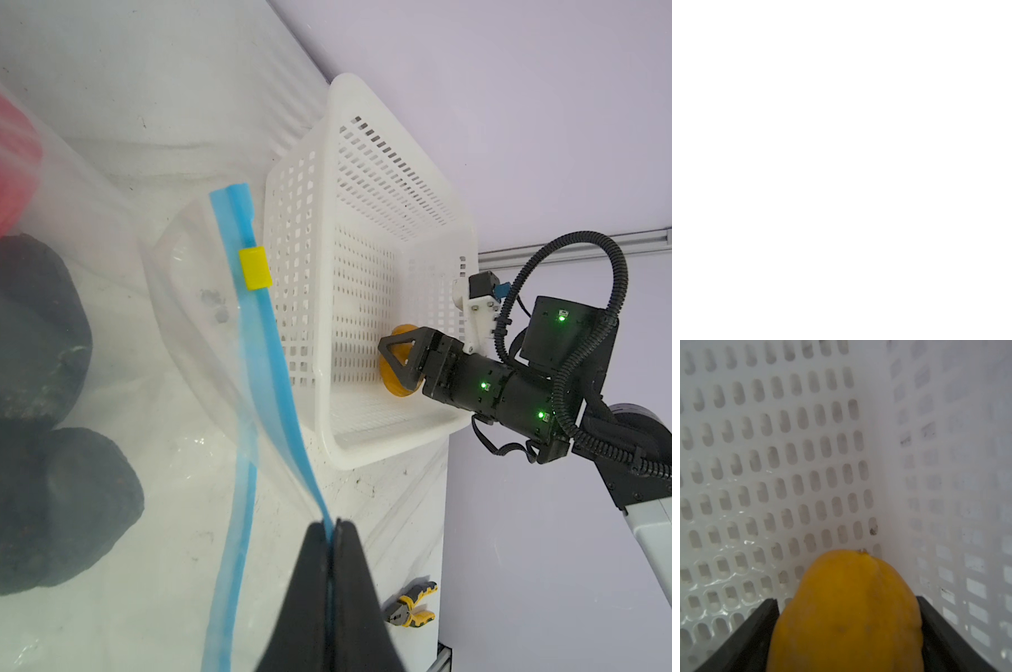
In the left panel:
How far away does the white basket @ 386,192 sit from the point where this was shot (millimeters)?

about 414 millimeters

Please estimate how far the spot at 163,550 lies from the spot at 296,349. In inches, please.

about 6.2 inches

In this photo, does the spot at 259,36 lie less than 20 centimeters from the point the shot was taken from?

no

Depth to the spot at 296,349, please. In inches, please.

about 10.5 inches

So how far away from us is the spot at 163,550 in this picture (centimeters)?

about 26.2 centimeters

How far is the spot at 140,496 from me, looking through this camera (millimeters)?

about 247 millimeters

